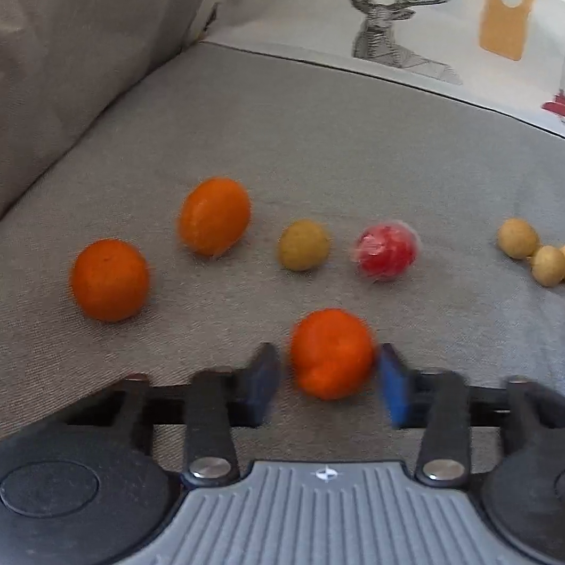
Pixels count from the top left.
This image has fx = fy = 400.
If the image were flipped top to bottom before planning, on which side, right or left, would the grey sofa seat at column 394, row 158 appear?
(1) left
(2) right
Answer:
(2)
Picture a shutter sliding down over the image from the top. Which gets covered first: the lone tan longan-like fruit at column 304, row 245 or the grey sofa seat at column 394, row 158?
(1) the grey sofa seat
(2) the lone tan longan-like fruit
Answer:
(1)
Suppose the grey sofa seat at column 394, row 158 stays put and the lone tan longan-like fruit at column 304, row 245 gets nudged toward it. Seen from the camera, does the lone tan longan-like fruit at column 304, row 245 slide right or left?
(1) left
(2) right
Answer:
(2)
